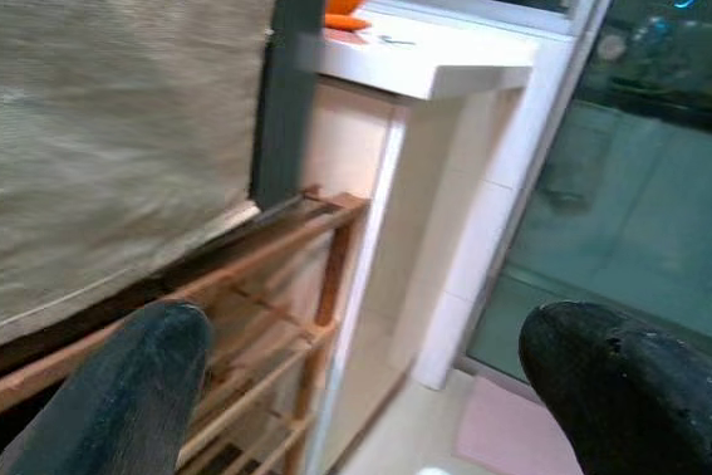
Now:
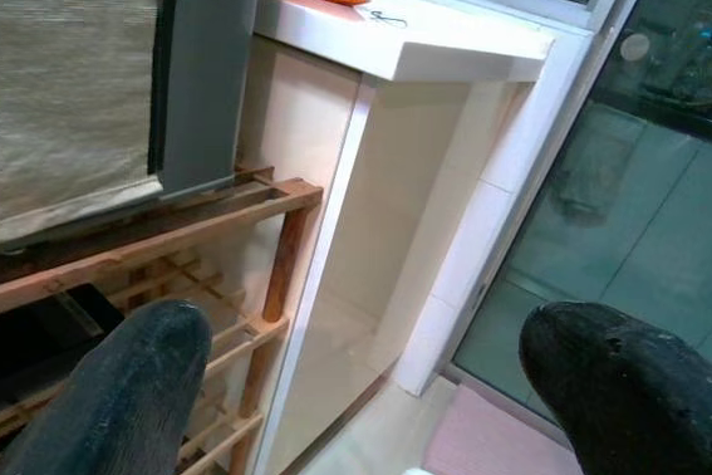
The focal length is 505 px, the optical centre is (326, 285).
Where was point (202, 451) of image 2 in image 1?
[257, 457]
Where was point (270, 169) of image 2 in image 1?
[316, 188]
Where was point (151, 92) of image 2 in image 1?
[255, 131]
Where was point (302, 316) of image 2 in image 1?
[348, 318]
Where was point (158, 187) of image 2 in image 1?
[256, 211]
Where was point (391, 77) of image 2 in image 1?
[426, 97]
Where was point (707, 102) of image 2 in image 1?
[673, 89]
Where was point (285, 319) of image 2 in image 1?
[335, 323]
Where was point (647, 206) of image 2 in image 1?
[632, 191]
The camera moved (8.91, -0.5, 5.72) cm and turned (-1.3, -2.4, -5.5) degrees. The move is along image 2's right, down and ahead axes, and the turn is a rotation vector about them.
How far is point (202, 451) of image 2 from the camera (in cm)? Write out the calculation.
Match in image 1: (257, 457)
Lens distortion: small
Corrected for the turn = (257, 457) rotated by (1.3, 2.4, 5.5) degrees = (263, 437)
Shift in x = 263 - 202 = 61 px
Pixels from centre = 263 - 326 = -63 px
Depth = (focal length · move right - pixels from centre · move ahead) / shift = (505 · 8.91 - (-63) · 5.72) / 61 = (4499.55 - (-360.36)) / 61 = 4859.91 / 61 = 79.7 cm
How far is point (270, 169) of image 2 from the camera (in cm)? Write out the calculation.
Match in image 1: (316, 188)
Lens distortion: small
Corrected for the turn = (316, 188) rotated by (1.3, 2.4, 5.5) degrees = (347, 177)
Shift in x = 347 - 270 = 77 px
Pixels from centre = 347 - 326 = 21 px
Depth = (focal length · move right - pixels from centre · move ahead) / shift = (505 · 8.91 - 21 · 5.72) / 77 = (4499.55 - 120.12) / 77 = 4379.43 / 77 = 56.9 cm
